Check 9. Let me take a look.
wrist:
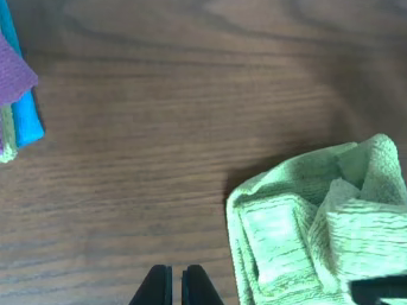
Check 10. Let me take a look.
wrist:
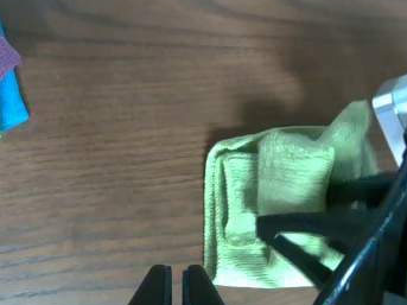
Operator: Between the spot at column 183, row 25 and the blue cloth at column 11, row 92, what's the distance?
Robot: 14.0cm.
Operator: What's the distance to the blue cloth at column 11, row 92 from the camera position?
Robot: 23.9cm.
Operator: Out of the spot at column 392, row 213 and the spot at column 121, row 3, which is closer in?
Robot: The spot at column 392, row 213.
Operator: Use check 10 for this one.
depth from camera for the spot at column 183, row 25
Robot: 30.4cm.
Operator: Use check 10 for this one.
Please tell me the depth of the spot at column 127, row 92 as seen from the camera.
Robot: 28.1cm.
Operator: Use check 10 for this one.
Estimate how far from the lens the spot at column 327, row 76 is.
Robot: 34.4cm.
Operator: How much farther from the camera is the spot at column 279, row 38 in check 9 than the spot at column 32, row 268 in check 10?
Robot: 9.3cm.
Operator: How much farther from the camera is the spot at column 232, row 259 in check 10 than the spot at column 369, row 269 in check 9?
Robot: 5.4cm.
